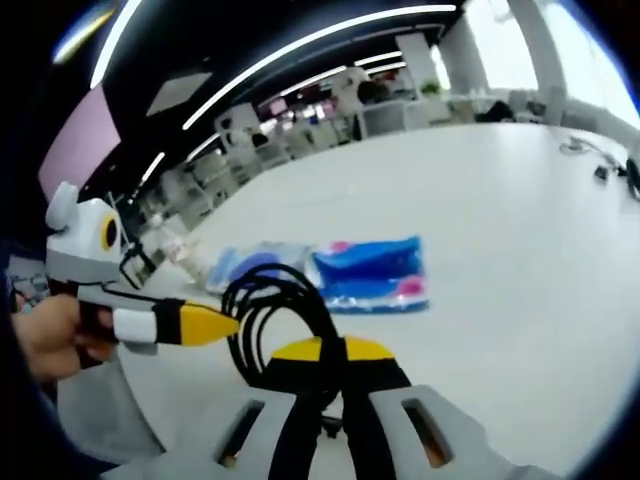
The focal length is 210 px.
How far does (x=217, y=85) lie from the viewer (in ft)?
9.349

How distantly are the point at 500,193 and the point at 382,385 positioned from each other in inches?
14.60

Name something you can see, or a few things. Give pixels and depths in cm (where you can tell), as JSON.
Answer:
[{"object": "cable", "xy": [272, 308]}, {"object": "pack", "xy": [255, 261]}, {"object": "packet", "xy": [374, 271], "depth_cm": 23.2}]

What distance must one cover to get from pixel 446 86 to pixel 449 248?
15.635 ft

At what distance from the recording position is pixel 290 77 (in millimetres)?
3570

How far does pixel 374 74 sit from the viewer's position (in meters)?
3.786

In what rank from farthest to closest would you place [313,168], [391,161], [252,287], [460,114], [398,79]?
[398,79] → [460,114] → [313,168] → [391,161] → [252,287]

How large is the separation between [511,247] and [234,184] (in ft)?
14.169

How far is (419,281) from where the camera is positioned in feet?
0.680

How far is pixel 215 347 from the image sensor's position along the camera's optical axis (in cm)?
23.6

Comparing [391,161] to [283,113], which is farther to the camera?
[283,113]

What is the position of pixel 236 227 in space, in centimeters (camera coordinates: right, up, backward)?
(-27.5, 4.8, -58.0)

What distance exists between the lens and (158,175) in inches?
138.04

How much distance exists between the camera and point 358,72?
5.399 feet

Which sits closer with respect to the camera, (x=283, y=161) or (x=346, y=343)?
(x=346, y=343)

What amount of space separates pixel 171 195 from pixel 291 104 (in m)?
3.330

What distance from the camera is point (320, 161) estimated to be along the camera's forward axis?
85.2cm

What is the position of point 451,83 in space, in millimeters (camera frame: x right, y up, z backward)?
(2445, 3239, -2818)
